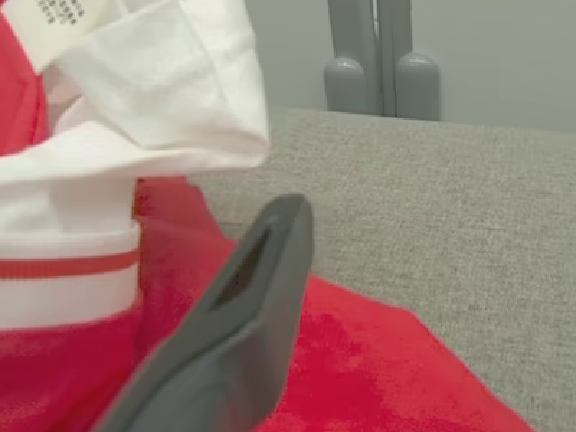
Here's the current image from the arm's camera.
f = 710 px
Query: Can you see whether point (143, 108) or point (369, 195) is farther from the camera?
Result: Point (369, 195) is the more distant one.
Query: Tell me which of point (258, 357) and point (317, 144) sits nearer to the lens.
Result: It looks like point (258, 357) is nearer.
Query: Does point (249, 346) or point (447, 389) sit farther from the camera?
Result: That's point (447, 389).
Query: What's the range from the camera to point (225, 369)?
Result: It's about 0.084 metres away.
